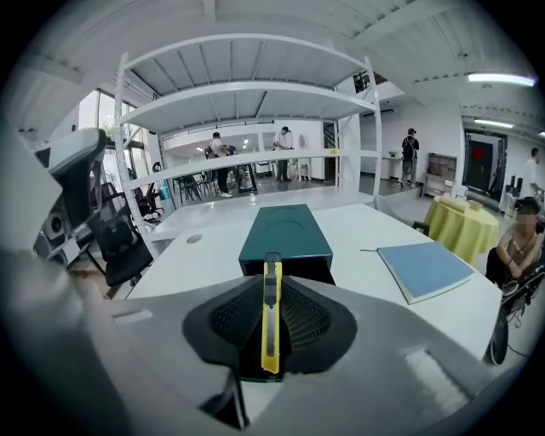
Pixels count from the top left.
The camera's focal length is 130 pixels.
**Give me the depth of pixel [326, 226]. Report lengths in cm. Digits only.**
38.6

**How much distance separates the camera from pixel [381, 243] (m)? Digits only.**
0.275

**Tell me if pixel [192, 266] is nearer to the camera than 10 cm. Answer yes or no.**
no

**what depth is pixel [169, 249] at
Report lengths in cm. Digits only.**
34.1

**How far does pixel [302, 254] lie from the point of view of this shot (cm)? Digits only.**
19.0

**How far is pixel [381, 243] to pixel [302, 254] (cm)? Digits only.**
25.8

